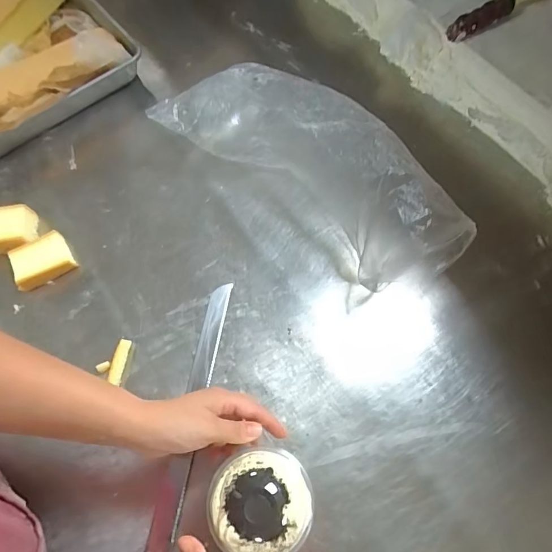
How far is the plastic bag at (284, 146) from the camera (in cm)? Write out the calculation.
Edge pixels: (223, 70), (436, 275)
Real size: about 37.7 cm
Size in the image = sqrt((436 - 223)^2 + (275 - 70)^2) = 296 px
Focal length: about 410 px
Distance from the camera = focal length * real size / size in the image = 410 * 37.7 / 296 = 52.2 cm
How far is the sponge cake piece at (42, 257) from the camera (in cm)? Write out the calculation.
Edge pixels: (13, 278), (71, 250)
Real size: about 8.5 cm
Size in the image = sqrt((71 - 13)^2 + (278 - 250)^2) = 64 px
Distance from the camera = focal length * real size / size in the image = 410 * 8.5 / 64 = 54.5 cm
